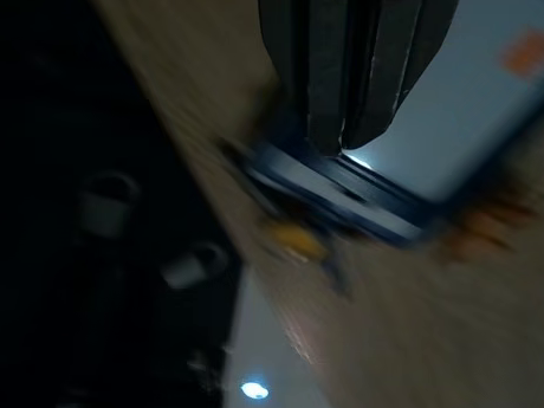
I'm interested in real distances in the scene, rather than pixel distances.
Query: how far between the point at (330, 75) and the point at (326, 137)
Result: 0.019 m
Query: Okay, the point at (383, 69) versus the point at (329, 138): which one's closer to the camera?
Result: the point at (383, 69)
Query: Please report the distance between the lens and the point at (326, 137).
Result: 0.097 m
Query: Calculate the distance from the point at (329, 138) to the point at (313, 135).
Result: 0.003 m
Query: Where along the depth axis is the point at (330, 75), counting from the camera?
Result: 0.079 m
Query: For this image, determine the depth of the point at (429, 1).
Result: 0.068 m
